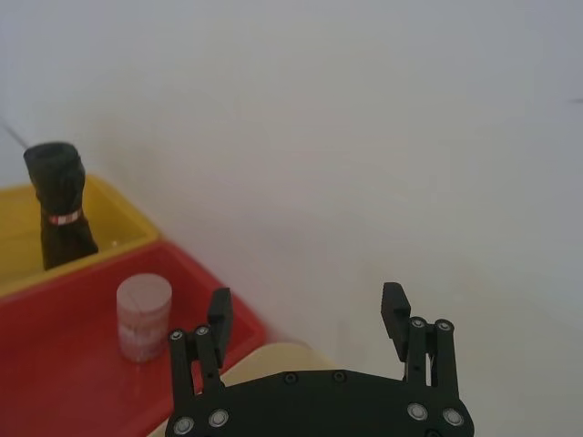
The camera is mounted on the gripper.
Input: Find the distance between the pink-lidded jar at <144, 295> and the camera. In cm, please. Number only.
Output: 33.2
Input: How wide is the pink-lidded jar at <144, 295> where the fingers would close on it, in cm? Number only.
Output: 4.5
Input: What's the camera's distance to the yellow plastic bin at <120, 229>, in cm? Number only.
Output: 45.9
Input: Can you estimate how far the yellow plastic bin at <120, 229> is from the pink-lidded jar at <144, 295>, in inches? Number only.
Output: 6.4
